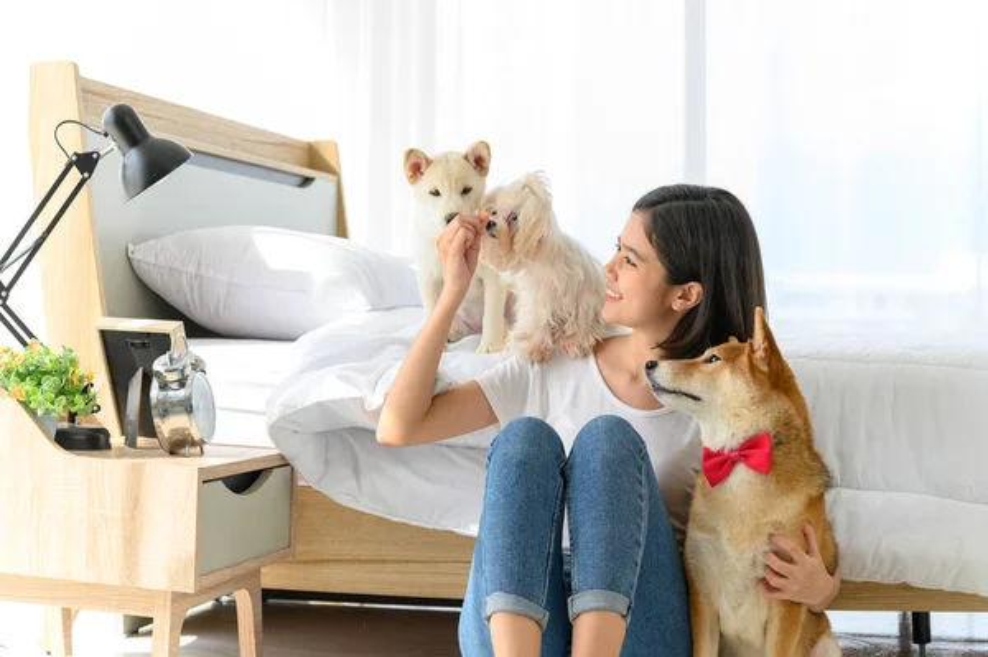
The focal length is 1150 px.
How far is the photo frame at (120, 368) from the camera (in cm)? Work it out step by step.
Edge pixels: (139, 318), (139, 446)
Actual span ≈ 23.5 cm
Apparent span = 446 − 318 = 128 px
Distance from the camera = focal length × actual span ÷ apparent span = 1150 × 23.5 ÷ 128 = 211.1 cm
